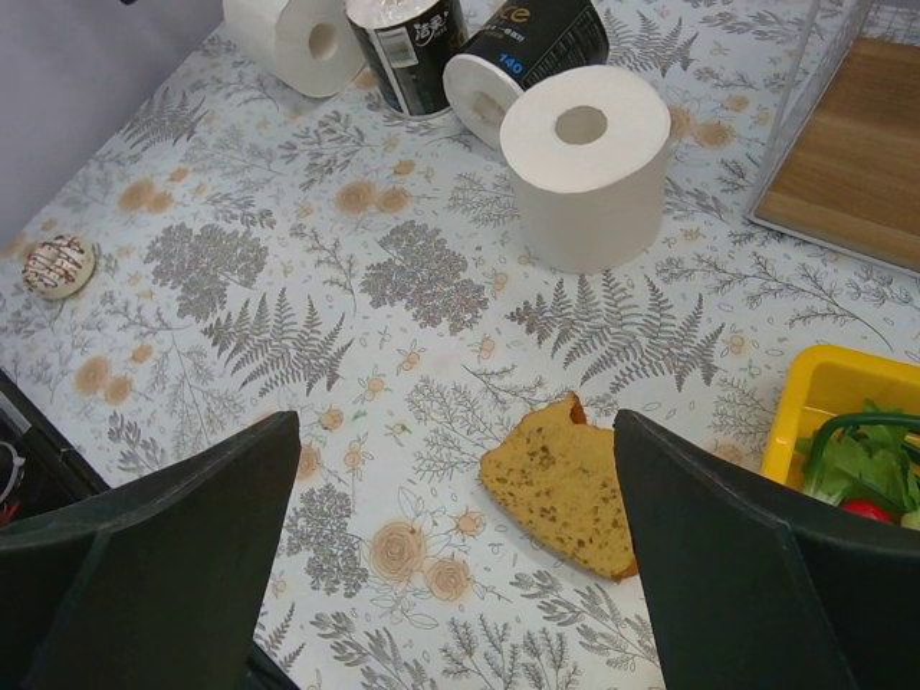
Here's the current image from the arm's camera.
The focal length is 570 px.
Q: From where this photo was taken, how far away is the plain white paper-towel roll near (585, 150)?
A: Roughly 37 cm from the viewpoint.
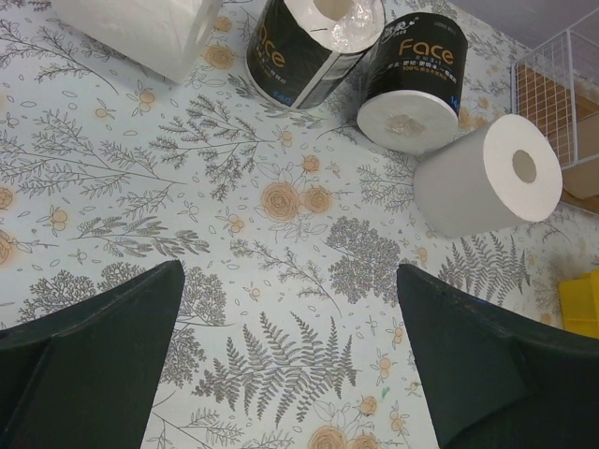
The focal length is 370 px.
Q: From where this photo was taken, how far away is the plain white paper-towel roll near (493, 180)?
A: Roughly 34 cm from the viewpoint.
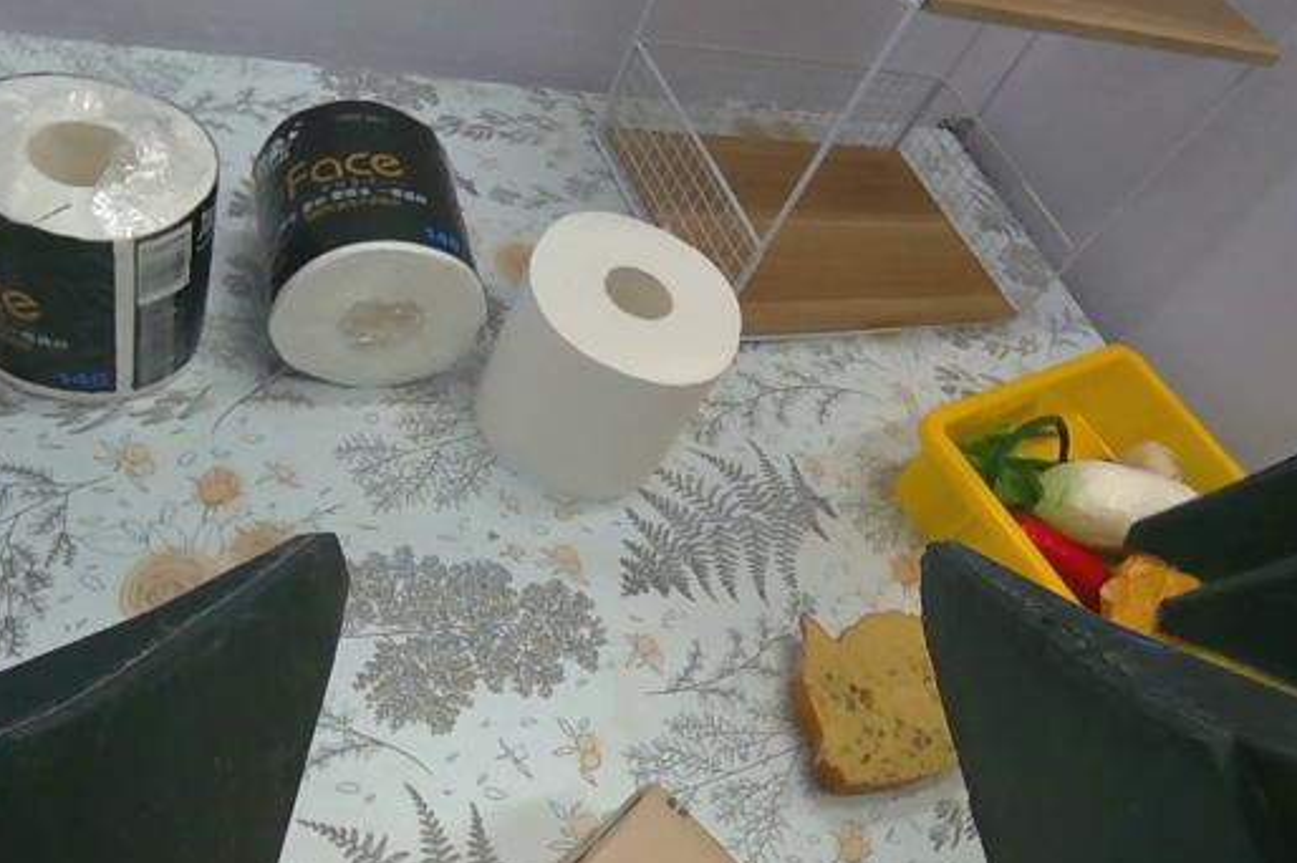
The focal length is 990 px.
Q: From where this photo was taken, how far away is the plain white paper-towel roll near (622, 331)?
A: Roughly 46 cm from the viewpoint.
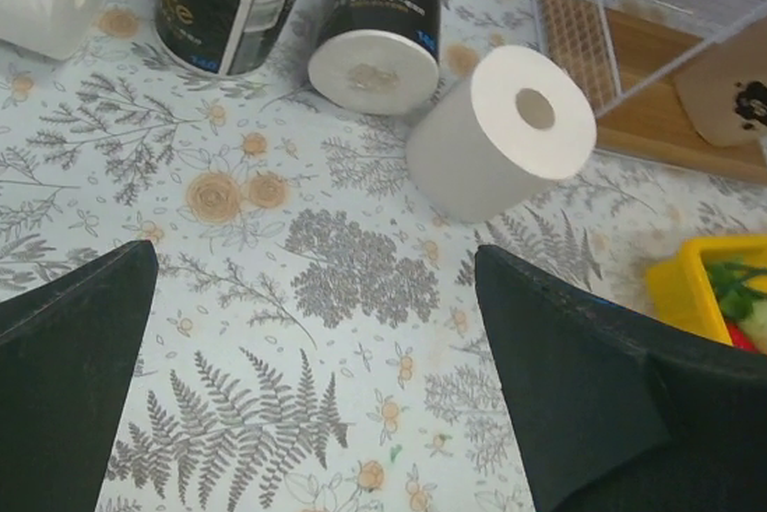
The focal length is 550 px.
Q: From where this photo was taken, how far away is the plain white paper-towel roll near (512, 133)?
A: Roughly 38 cm from the viewpoint.
